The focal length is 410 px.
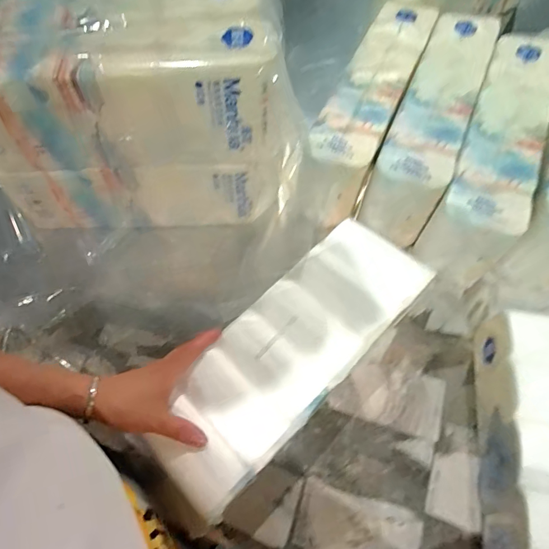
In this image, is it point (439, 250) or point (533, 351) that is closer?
point (533, 351)

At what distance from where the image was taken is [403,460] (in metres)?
0.497

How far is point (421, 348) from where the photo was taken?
56.9 centimetres

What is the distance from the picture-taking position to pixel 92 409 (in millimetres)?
362

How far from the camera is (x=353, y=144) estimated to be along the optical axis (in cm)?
57.2

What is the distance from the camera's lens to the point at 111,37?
17.63 inches

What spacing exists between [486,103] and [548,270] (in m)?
0.244

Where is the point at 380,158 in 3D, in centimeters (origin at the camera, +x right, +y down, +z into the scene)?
(13.5, -15.1, 55.7)

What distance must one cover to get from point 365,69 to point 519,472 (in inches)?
21.94

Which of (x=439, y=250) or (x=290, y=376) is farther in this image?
(x=439, y=250)

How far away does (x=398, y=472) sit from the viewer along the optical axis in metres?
0.489

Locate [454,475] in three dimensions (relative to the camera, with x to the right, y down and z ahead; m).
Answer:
(0.201, 0.230, 0.488)

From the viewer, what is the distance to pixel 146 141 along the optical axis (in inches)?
19.94

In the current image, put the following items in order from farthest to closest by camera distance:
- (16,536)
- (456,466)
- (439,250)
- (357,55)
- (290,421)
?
(357,55)
(439,250)
(456,466)
(290,421)
(16,536)

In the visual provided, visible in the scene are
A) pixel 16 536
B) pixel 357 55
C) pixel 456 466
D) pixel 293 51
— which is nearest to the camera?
pixel 16 536

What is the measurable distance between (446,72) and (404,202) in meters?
0.230

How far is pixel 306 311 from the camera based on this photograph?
0.487m

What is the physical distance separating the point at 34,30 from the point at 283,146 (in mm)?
328

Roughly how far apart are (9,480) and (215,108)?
0.413m

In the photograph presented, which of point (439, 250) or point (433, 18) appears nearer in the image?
point (439, 250)

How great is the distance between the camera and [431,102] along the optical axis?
0.609 meters

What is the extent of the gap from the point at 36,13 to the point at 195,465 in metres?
0.556

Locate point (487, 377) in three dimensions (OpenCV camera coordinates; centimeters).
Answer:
(24.8, 12.3, 51.3)
